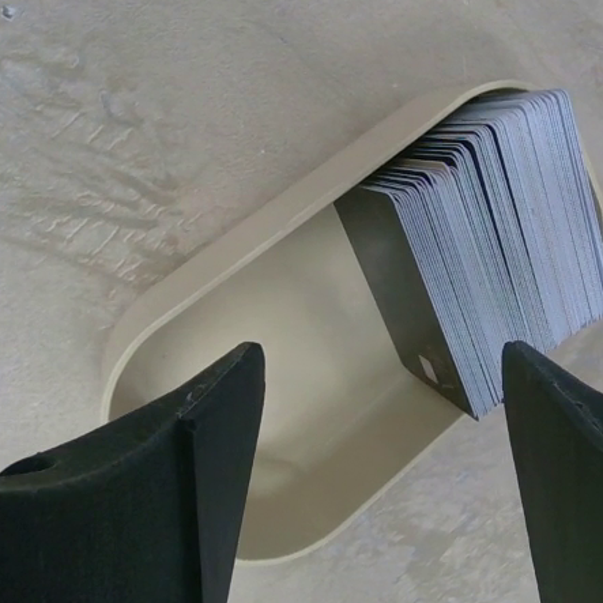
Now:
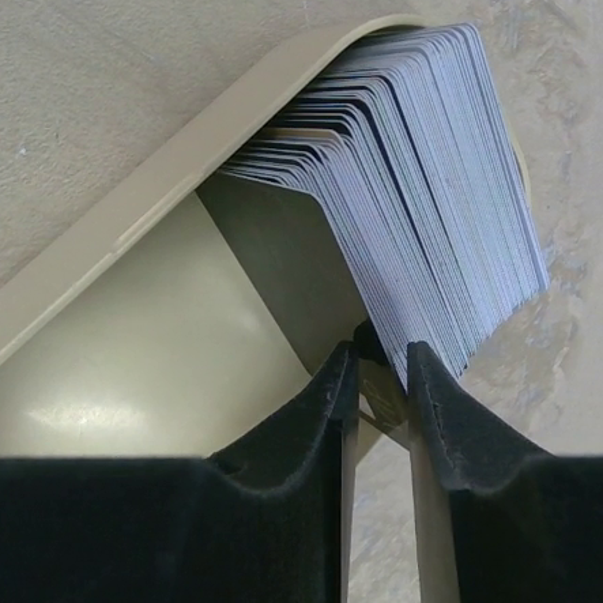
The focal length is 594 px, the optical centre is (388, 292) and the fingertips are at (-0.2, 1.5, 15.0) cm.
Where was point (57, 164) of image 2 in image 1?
[282, 162]
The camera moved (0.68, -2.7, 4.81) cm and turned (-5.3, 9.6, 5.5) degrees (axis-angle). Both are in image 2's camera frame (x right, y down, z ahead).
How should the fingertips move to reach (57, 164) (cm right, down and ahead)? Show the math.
In image 1: (282, 162)
Lens distortion: small
With the camera's turn undone = (282, 162) rotated by (5.3, -9.6, -5.5) degrees = (155, 112)
Disparity in x = 155 - 57 = 98 px
Pixels from centre = 155 - 388 = -233 px
Depth = (focal length * move right - pixels from centre * move ahead) / disparity = (594 * 0.68 - (-233) * 4.81) / 98 = (403.92 - (-1120.73)) / 98 = 1524.65 / 98 = 15.6 cm
Right of the camera = (x - centre x) * depth / focal length = (57 - 388) * 15.6 / 594 = -8.7 cm
Down from the camera = (y - centre y) * depth / focal length = (164 - 292) * 15.6 / 594 = -3.4 cm
From the fingertips = (right, down, depth) - fingertips = (-8.7, -3.4, 15.6) - (-0.2, 1.5, 15.0) = (-8.5, -4.9, 0.6) cm
Is that point where the fingertips would close? no
